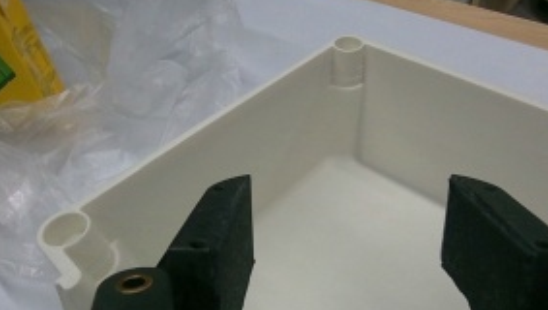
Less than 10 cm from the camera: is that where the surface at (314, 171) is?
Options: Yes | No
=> No
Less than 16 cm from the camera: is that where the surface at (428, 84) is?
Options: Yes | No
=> No
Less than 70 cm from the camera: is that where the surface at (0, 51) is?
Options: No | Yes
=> Yes
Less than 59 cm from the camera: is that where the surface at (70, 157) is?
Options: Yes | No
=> Yes
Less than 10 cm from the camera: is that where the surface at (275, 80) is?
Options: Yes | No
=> No
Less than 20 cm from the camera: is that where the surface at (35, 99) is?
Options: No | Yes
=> No
